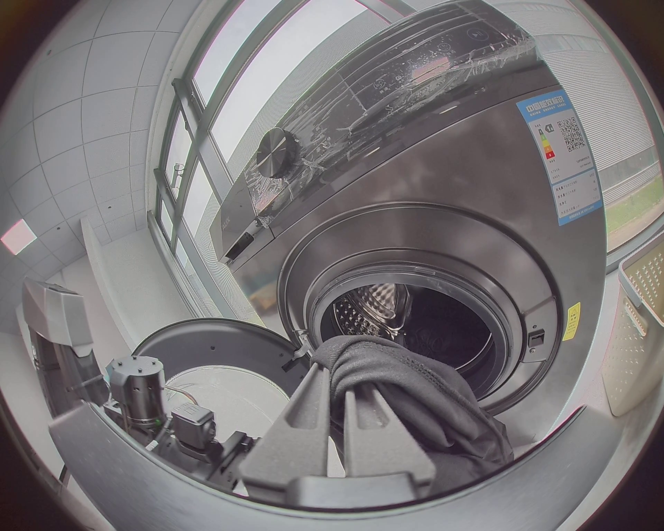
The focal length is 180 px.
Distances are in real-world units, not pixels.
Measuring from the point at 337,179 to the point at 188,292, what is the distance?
3.68 m

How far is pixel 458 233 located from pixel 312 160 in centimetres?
16.0

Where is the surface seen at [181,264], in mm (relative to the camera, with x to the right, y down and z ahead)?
(-2760, -20, 2700)

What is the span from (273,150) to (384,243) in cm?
16.3

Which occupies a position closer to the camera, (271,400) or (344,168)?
(344,168)

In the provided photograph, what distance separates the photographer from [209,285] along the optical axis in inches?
84.92

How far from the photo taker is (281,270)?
0.28m

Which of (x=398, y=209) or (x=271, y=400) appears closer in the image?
(x=398, y=209)

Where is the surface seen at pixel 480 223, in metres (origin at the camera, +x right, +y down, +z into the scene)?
(0.131, -0.037, 0.128)

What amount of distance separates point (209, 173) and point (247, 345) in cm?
140.2

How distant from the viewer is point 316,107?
148 mm

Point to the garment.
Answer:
(415, 394)

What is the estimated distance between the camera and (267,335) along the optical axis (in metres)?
0.32

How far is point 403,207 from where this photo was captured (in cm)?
15.7

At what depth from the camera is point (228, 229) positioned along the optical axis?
0.30 metres

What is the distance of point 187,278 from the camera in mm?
2741

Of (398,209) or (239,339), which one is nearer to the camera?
(398,209)

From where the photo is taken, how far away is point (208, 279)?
7.102 ft
